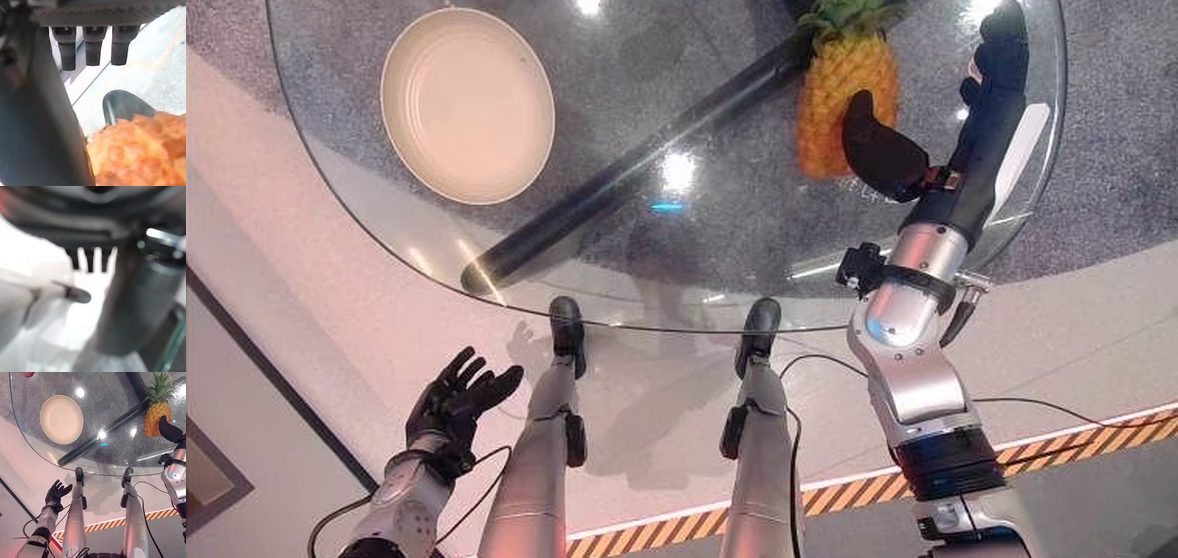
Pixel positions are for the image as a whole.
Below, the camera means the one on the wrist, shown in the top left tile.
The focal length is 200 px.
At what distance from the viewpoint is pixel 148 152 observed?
0.11 meters

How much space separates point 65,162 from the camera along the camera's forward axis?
7.1 centimetres

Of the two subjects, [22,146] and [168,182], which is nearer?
[22,146]

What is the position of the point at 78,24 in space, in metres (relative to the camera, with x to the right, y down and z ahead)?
(-0.005, -0.024, 0.070)

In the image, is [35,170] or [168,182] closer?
[35,170]

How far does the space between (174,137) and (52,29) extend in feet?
0.27

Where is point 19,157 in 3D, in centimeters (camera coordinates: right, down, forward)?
(-2.2, 1.9, 6.0)

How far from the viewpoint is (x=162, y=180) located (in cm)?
9.9

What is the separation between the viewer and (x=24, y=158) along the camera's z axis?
2.41 inches

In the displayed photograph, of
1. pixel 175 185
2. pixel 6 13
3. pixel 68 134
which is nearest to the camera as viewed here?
pixel 6 13

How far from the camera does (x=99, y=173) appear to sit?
11.5cm

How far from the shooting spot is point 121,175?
0.357 feet

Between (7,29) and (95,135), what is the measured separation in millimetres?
100

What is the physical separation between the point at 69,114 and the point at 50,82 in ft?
0.05

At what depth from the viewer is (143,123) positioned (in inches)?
4.75

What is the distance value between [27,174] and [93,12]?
0.06m

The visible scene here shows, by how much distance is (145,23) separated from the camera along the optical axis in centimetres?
7.2
